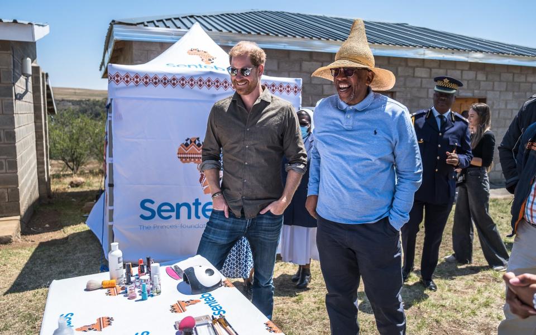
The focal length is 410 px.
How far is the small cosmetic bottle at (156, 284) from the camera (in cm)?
215.2
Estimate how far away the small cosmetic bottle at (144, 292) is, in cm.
208.4
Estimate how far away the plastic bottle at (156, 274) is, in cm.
221.3
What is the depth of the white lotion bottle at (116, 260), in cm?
228.9
